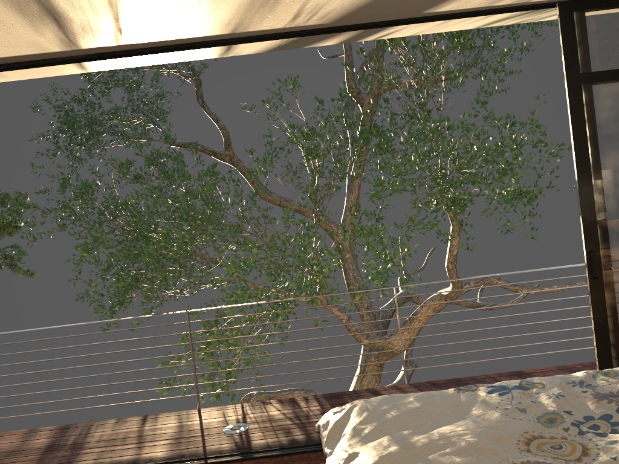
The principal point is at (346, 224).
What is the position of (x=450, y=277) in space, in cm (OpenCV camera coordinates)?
(187, 97, 963)

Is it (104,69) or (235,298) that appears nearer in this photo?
(104,69)

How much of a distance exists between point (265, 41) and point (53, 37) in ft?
4.06

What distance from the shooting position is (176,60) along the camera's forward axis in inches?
149

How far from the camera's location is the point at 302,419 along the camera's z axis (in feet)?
12.1

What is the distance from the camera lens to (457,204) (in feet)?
21.4

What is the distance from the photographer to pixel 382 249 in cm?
721

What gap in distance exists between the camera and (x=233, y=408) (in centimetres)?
409

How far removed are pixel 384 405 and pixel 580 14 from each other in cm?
253

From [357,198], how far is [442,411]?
10386 millimetres

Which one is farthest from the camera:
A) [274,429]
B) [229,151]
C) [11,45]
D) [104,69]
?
[229,151]

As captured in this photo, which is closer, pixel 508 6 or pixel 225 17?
pixel 225 17

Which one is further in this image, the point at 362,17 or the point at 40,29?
the point at 362,17

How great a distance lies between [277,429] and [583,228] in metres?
2.34

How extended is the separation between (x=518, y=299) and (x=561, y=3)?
37.7 feet

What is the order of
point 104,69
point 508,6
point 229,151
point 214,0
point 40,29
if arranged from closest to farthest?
point 214,0 → point 40,29 → point 508,6 → point 104,69 → point 229,151

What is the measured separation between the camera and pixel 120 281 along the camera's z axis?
8562 millimetres

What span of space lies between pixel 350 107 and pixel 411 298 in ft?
16.9

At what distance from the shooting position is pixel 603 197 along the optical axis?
3170 mm

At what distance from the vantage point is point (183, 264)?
937cm

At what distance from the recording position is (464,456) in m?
1.63

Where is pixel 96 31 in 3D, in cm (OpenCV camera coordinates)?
(-122, -93, 259)

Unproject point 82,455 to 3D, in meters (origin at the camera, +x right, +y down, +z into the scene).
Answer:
(-1.74, 1.52, 3.51)
